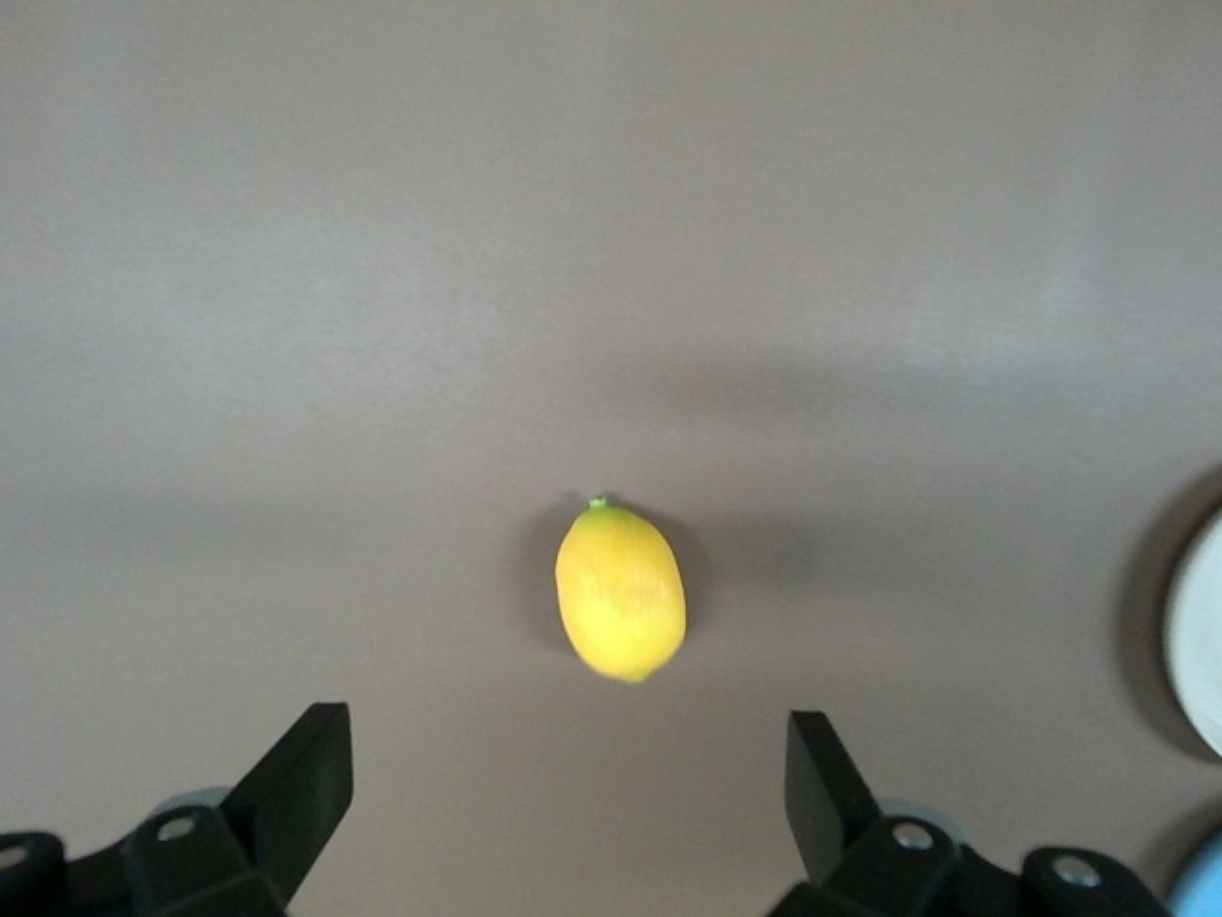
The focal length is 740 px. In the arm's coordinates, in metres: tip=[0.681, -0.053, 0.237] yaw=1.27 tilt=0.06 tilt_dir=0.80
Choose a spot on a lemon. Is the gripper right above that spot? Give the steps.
Lemon: pixel (617, 572)
Spot straight below the gripper: (573, 546)
Offset right in the picture ≈ 0.020 m
Offset up in the picture ≈ -0.011 m
Picture right, in the arm's axes = (cos(yaw), sin(yaw)) = (cos(1.27), sin(1.27)) = (0.296, 0.955)
Picture up, in the arm's axes = (-sin(yaw), cos(yaw)) = (-0.955, 0.296)
Move = offset right × picture right + offset up × picture up = 0.020 × (0.296, 0.955) + (-0.011) × (-0.955, 0.296) = (0.016, 0.016) m
New position = tip + move = (0.681, -0.053) + (0.016, 0.016) = (0.697, -0.037) m
Distance to move = √(0.016² + 0.016²) = 0.023 m
Lined up (within 0.02 m)? 0.023 ≥ 0.02, so no
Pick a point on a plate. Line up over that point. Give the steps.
Plate: pixel (1194, 600)
Spot straight below the gripper: (573, 546)
Offset right in the picture ≈ 0.348 m
Offset up in the picture ≈ -0.048 m
Picture right, in the arm's axes = (cos(yaw), sin(yaw)) = (cos(1.27), sin(1.27)) = (0.296, 0.955)
Picture up, in the arm's axes = (-sin(yaw), cos(yaw)) = (-0.955, 0.296)
Move = offset right × picture right + offset up × picture up = 0.348 × (0.296, 0.955) + (-0.048) × (-0.955, 0.296) = (0.149, 0.318) m
New position = tip + move = (0.681, -0.053) + (0.149, 0.318) = (0.830, 0.265) m
Distance to move = √(0.149² + 0.318²) = 0.351 m
Lined up before the move (within 0.02 m)? 0.351 ≥ 0.02, so no
